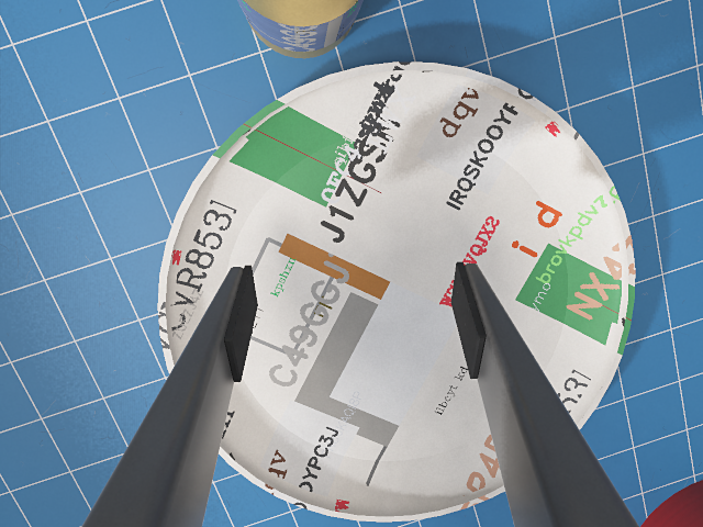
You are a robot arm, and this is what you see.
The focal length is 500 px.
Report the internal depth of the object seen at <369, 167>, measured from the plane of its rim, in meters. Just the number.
0.011

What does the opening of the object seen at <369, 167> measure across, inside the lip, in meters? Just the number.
0.187

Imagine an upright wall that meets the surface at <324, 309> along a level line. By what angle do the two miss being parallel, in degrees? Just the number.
90

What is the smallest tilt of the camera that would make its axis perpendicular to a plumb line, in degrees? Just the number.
75

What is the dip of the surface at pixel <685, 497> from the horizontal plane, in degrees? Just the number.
90

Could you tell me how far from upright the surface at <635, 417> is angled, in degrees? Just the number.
90

